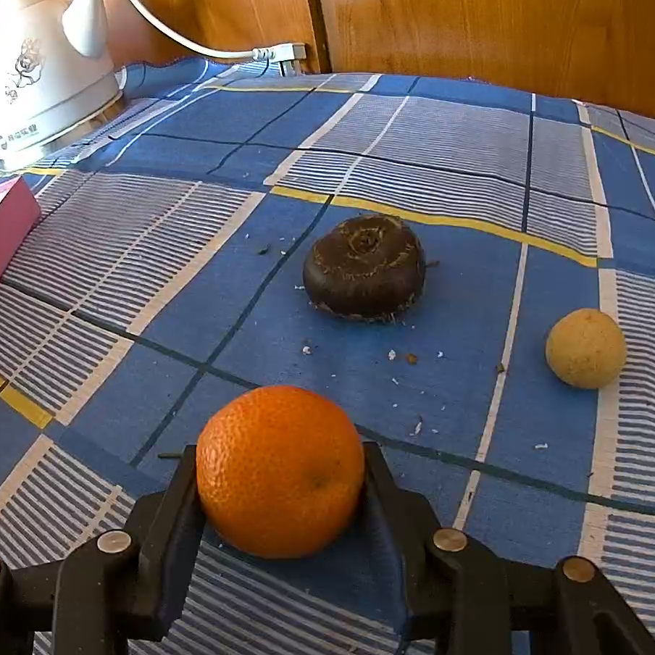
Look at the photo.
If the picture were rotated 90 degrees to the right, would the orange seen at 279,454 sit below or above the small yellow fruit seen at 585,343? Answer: above
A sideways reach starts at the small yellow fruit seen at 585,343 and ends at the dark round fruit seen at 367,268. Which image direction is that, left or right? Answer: left
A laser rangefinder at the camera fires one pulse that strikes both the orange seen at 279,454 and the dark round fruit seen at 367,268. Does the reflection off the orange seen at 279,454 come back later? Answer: no
